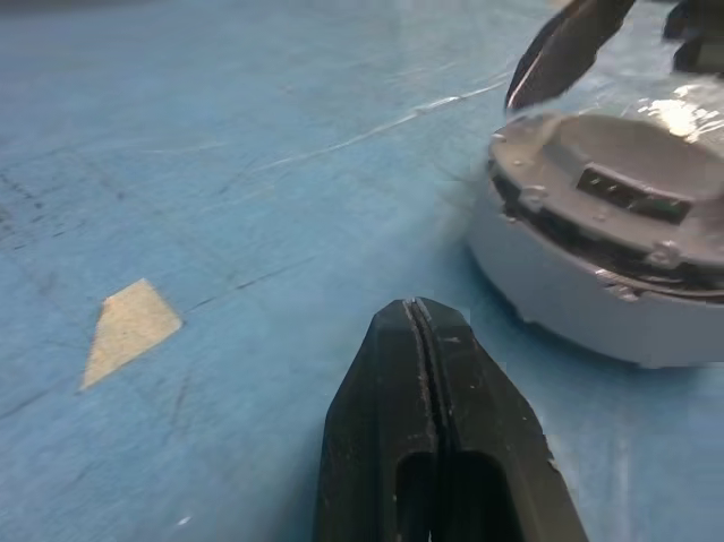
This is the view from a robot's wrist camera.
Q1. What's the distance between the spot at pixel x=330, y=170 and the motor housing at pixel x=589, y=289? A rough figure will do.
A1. 119 millimetres

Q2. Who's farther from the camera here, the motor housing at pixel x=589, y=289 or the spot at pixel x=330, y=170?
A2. The spot at pixel x=330, y=170

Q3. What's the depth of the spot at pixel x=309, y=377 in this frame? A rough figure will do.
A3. 120 millimetres

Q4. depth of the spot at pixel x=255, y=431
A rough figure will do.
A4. 107 millimetres

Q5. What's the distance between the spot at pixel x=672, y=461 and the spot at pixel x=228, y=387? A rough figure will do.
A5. 117 millimetres

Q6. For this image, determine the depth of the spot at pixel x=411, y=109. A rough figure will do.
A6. 253 millimetres

